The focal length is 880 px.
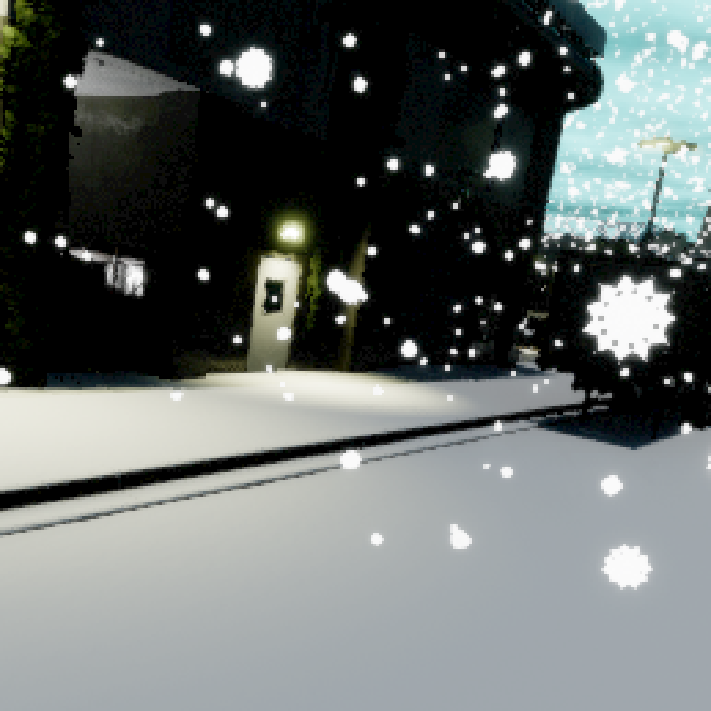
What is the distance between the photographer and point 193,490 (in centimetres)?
927

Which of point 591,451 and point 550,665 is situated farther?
point 591,451

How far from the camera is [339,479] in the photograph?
11164 mm

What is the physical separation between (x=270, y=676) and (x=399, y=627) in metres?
1.45

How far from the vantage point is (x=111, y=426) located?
10968 mm

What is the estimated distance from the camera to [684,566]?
9498mm

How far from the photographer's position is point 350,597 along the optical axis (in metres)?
7.00

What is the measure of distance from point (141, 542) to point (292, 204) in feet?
40.0

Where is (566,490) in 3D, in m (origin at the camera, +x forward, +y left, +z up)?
(12.63, -2.99, -2.01)

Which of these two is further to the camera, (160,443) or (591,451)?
(591,451)

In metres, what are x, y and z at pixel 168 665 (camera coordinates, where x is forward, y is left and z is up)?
(5.28, 1.19, -1.98)

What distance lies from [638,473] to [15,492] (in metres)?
10.6

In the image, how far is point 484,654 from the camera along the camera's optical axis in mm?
6255

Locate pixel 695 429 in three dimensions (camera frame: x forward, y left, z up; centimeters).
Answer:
(2235, -837, -202)

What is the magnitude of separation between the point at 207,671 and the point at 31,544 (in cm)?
252

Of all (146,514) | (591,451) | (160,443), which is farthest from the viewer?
(591,451)

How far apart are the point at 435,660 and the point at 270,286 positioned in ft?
43.9

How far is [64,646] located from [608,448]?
13.5m

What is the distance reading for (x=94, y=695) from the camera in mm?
4758

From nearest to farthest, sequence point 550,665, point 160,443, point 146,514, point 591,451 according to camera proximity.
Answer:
point 550,665 < point 146,514 < point 160,443 < point 591,451

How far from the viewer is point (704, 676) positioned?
6514 mm

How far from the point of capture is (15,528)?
7228 millimetres

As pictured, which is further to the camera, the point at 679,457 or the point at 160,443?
the point at 679,457
